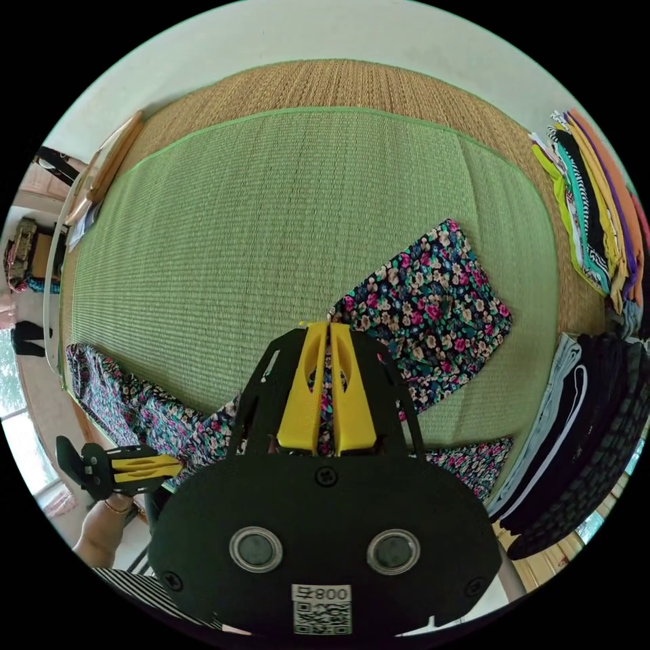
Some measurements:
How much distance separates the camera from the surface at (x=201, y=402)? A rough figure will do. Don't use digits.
two hundred three millimetres
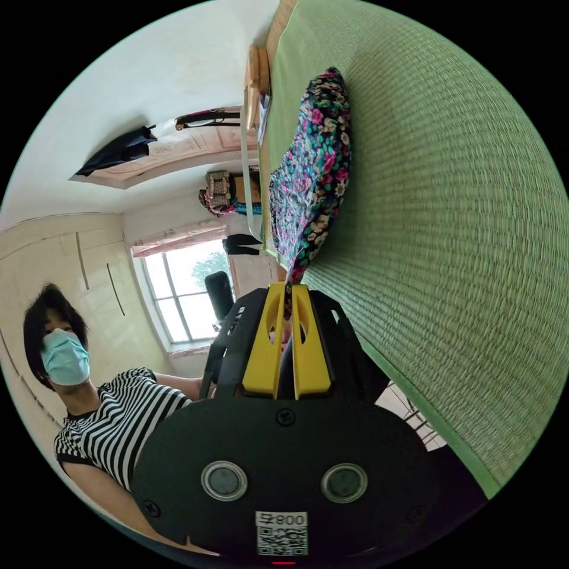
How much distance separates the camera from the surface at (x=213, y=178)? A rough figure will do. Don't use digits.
one thousand four hundred seventy-seven millimetres
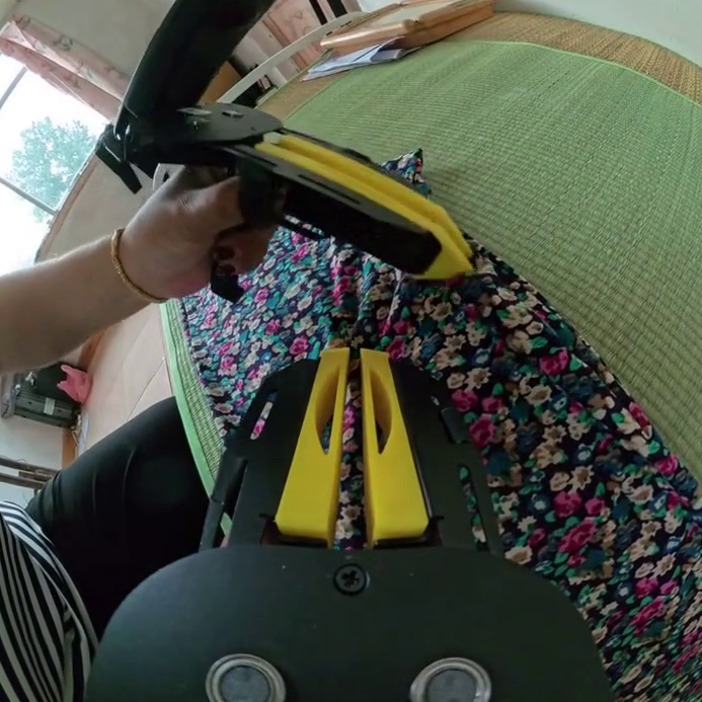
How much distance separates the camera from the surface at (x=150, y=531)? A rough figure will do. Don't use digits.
two hundred fourteen millimetres
